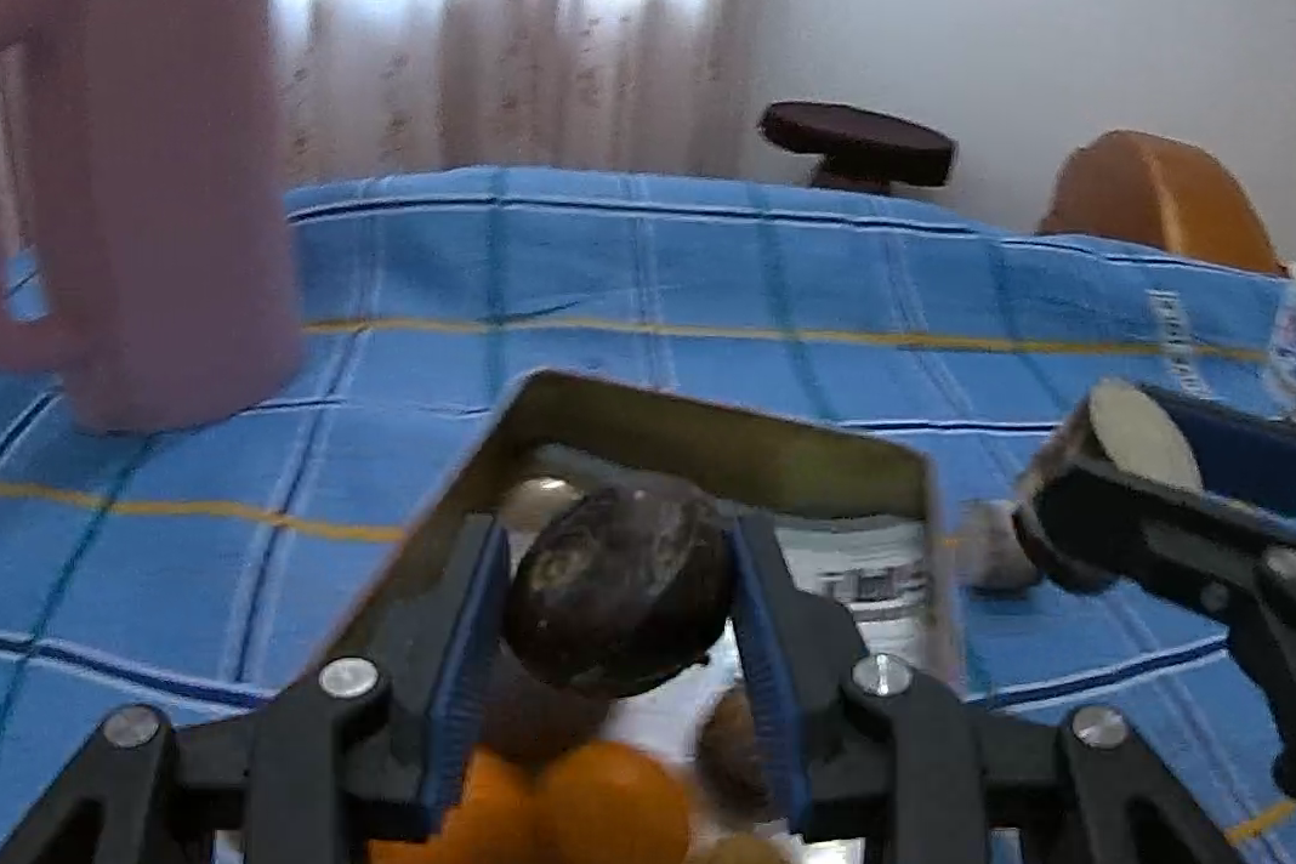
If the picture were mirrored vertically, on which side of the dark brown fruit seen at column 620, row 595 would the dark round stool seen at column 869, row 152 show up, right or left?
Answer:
right
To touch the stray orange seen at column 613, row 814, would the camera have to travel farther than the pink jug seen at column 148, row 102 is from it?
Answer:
no
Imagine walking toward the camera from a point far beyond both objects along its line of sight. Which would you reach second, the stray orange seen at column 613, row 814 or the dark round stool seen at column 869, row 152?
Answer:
the stray orange
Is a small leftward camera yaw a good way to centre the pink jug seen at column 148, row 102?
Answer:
yes
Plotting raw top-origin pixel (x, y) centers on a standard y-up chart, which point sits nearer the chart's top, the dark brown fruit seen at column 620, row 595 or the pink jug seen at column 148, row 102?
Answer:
the dark brown fruit
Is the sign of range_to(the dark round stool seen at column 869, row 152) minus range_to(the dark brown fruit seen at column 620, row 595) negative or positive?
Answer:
positive
